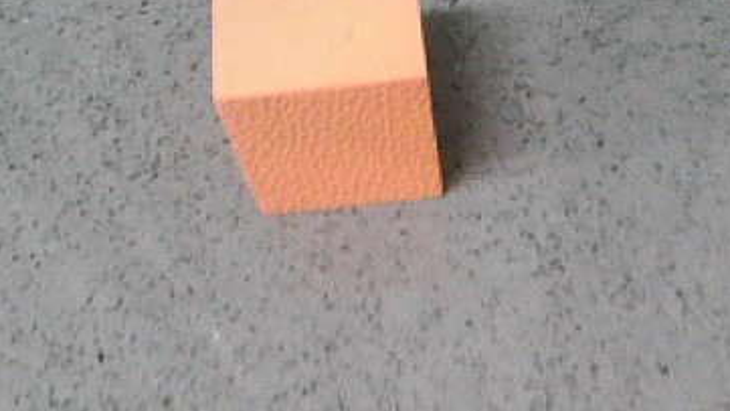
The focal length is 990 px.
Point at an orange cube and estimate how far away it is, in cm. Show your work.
Pixel: (316, 9)
Edge pixels: (214, 81), (424, 55)
Span in pixels = √((424 - 214)² + (81 - 55)²) = 212 px
Real span ≈ 5.9 cm
Depth = focal length × real span / span in pixels = 990 × 5.9 / 212 = 27.6 cm
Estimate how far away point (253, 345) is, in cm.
30.7
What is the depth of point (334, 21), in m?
0.282
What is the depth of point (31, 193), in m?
0.336
